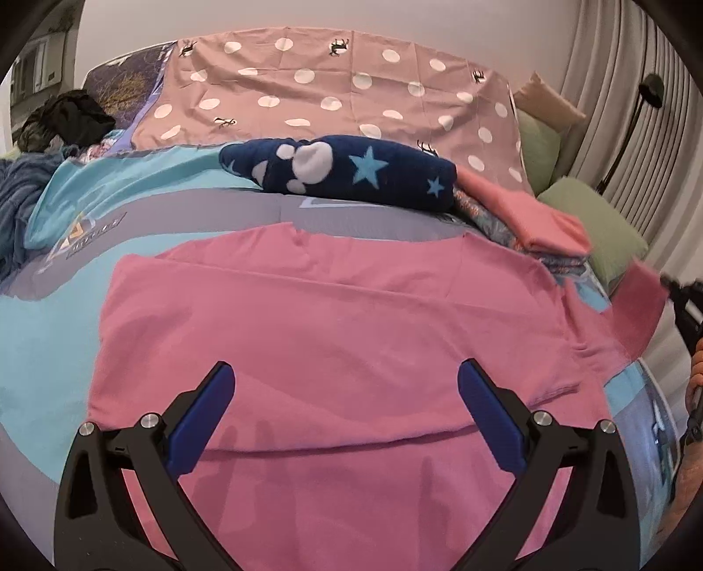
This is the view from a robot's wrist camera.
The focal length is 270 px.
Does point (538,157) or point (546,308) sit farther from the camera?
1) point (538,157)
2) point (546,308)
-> 1
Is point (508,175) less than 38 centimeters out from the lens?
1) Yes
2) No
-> 2
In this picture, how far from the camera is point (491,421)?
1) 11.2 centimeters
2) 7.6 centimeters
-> 2
